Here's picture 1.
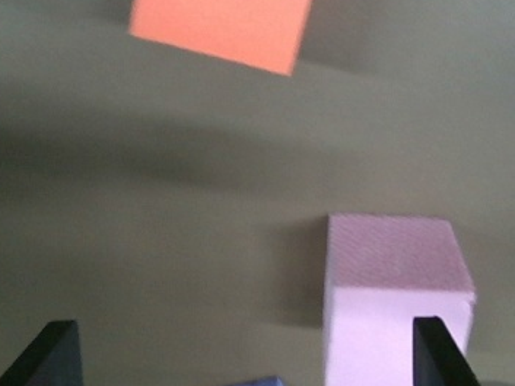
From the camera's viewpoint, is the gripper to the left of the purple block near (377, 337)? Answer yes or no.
Yes
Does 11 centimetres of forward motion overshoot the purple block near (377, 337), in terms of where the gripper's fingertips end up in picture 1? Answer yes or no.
Yes
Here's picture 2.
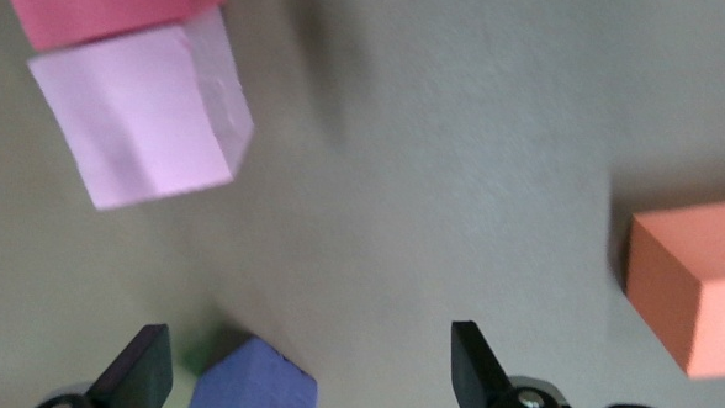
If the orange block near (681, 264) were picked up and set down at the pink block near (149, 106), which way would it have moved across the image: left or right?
Left
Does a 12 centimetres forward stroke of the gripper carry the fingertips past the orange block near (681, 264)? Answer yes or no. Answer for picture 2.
Yes
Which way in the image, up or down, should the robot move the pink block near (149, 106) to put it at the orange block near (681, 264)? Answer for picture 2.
Down
